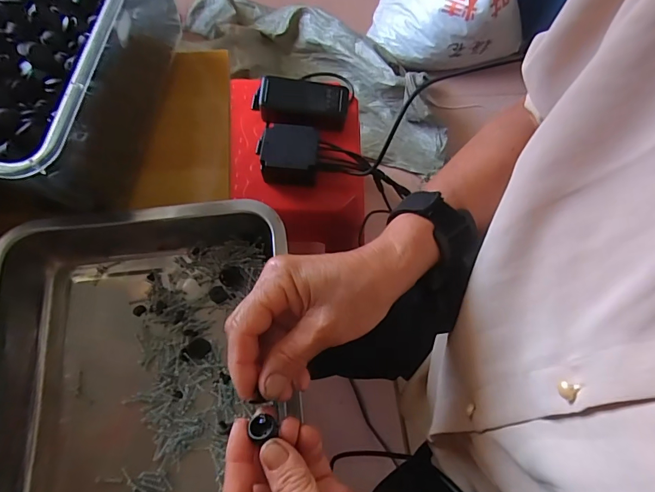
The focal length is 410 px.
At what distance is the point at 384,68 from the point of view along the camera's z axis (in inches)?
38.96

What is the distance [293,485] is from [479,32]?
3.559 ft

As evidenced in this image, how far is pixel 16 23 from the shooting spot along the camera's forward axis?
1.130ft

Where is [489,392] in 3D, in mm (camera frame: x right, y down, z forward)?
(107, 97, 273)

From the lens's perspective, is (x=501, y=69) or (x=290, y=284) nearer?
(x=290, y=284)

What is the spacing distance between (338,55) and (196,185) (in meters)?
0.769

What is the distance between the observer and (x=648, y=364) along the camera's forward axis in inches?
6.86

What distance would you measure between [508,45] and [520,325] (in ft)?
3.581

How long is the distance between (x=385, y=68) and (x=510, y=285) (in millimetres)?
858

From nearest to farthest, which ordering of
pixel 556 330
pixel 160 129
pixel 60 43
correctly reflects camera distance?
1. pixel 556 330
2. pixel 60 43
3. pixel 160 129

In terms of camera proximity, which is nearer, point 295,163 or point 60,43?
point 60,43

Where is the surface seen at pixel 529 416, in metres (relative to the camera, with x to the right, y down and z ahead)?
(0.120, 0.101, 0.245)

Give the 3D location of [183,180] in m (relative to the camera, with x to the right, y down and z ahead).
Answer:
(-0.150, -0.068, 0.430)

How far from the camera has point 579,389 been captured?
0.206 metres

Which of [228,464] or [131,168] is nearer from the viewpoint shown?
[228,464]

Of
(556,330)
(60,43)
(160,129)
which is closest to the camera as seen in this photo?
(556,330)

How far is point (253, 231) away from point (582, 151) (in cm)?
26.1

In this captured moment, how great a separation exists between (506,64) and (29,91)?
1.138m

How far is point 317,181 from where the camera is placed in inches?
25.13

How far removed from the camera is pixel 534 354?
0.244 metres

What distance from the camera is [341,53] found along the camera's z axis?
1.041m

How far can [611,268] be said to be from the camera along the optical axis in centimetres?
20.1

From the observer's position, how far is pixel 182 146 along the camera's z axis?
0.452 metres
